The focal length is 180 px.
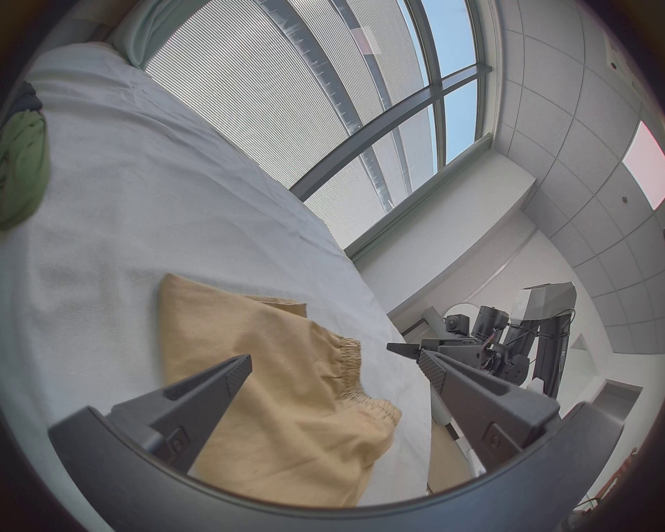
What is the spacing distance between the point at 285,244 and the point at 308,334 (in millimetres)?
311

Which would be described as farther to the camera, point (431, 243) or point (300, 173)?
point (431, 243)

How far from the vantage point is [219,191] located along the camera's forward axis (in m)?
0.33

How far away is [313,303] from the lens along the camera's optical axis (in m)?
0.37

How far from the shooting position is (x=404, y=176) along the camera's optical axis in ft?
5.70

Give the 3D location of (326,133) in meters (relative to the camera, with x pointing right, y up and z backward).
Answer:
(-0.046, 0.965, -1.120)

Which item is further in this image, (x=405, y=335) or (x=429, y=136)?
(x=405, y=335)

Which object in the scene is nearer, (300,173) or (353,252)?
(300,173)

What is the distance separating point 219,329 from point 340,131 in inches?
58.53

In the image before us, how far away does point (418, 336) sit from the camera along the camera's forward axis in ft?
7.25

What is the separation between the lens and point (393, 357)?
21.52 inches

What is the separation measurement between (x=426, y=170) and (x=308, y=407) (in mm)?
2426

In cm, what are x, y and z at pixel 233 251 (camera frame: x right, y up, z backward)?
(-15.5, 2.3, -26.0)

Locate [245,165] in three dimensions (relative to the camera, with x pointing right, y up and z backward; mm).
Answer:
(-377, 436, -667)

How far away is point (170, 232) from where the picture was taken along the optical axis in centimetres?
16.9

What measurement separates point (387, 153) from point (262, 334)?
5.708ft

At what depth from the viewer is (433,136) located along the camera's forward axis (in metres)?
1.51

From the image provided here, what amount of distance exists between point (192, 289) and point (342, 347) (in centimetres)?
20.3

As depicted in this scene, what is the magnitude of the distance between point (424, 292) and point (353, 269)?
4.830 feet

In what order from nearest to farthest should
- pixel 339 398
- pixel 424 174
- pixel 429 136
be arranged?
pixel 339 398 → pixel 429 136 → pixel 424 174

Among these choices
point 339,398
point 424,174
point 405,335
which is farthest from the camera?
point 405,335

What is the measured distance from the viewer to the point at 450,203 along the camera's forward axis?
1815 mm

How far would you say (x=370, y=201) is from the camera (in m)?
1.77
